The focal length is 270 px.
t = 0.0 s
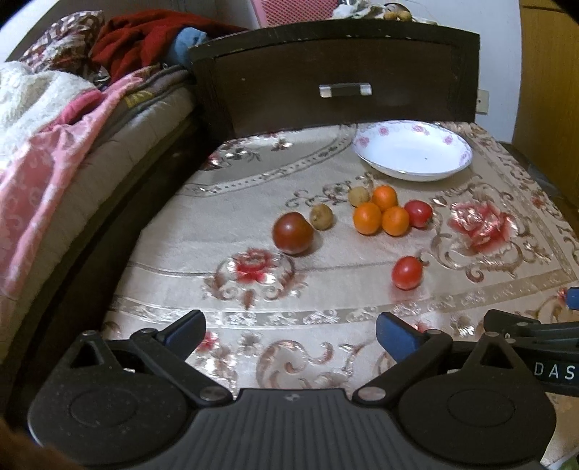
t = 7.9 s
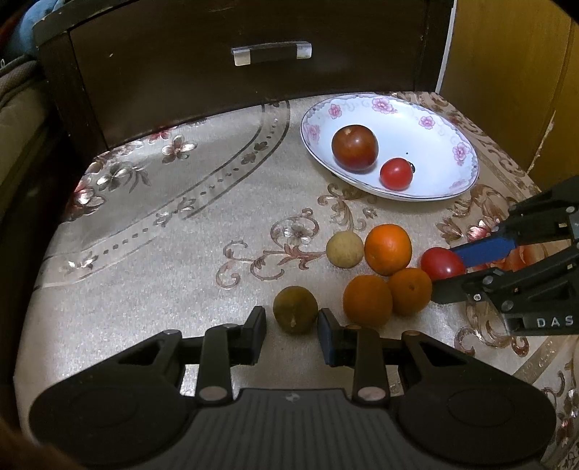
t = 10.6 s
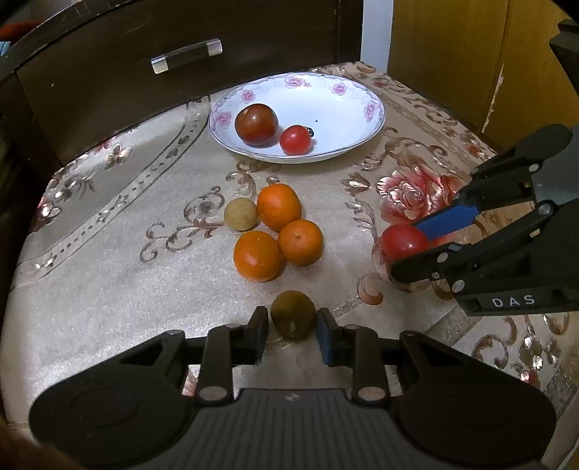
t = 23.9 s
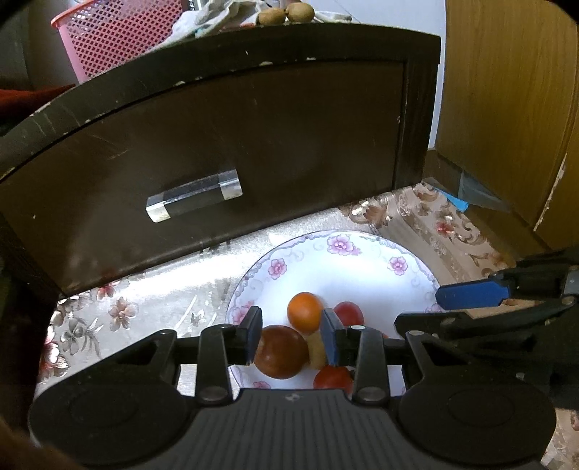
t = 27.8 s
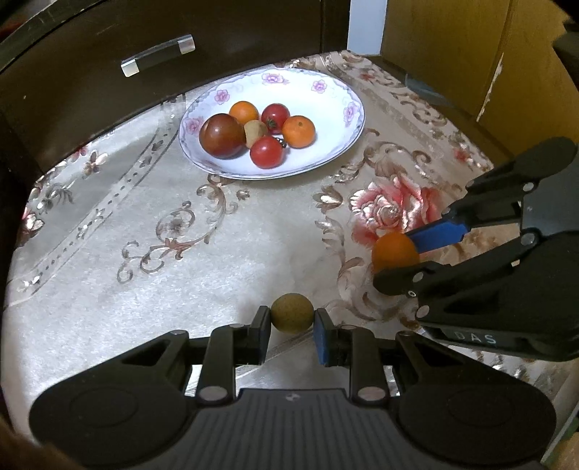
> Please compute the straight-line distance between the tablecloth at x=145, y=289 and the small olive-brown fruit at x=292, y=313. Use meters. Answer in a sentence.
My estimate is 0.124 m.
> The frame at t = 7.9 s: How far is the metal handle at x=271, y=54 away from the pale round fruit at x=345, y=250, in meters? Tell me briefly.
Looks like 0.230 m.
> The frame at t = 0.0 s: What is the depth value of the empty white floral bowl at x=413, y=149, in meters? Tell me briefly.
About 0.371 m.
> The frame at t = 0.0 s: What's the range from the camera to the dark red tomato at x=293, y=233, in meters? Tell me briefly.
Maybe 0.255 m.
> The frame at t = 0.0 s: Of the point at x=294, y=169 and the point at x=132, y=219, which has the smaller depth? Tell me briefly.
the point at x=132, y=219
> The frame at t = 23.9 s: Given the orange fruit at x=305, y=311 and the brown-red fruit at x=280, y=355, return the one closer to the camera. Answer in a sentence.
The brown-red fruit is nearer the lens.
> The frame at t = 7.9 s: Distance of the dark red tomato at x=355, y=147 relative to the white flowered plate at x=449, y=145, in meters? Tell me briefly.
Best guess: 0.128 m.
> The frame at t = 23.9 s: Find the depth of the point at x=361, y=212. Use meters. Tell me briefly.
Approximately 0.298 m.
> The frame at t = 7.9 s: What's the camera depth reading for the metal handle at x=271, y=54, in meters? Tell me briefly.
About 0.237 m from the camera.
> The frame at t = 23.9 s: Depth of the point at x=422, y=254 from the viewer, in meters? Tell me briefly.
0.261 m, roughly.
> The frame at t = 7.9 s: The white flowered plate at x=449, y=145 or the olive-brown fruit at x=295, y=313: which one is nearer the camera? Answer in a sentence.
It looks like the olive-brown fruit is nearer.
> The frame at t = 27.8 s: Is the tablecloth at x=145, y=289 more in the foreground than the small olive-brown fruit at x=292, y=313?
no
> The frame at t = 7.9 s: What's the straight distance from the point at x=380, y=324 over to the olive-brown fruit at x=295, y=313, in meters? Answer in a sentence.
I get 0.051 m.
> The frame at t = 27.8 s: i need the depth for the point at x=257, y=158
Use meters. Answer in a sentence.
I'd estimate 0.215 m.
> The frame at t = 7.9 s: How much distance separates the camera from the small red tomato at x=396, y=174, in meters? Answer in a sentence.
The depth is 0.204 m.
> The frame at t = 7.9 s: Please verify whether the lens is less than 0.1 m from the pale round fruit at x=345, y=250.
no
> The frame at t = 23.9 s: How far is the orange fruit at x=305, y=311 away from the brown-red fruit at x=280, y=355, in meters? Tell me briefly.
Roughly 0.043 m in a straight line.
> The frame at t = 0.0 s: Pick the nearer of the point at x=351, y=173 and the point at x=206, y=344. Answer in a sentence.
It's the point at x=206, y=344.
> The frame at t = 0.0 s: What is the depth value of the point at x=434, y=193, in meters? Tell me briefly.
Around 0.306 m.
